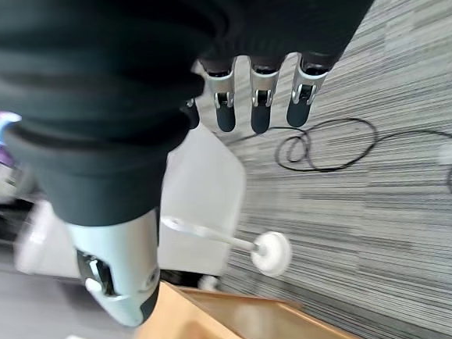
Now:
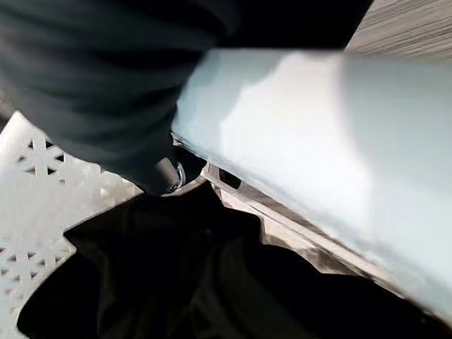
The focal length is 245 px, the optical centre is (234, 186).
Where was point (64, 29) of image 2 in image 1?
on the gripper
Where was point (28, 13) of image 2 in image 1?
on the gripper
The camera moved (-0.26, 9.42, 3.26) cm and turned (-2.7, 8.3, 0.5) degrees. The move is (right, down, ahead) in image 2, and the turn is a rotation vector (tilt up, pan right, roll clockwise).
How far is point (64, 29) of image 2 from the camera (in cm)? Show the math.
In image 1: it moves with the camera, so can't triangulate
Depth ≈ 4.9 cm
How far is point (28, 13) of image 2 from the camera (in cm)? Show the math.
In image 1: it moves with the camera, so can't triangulate
Depth ≈ 4.6 cm
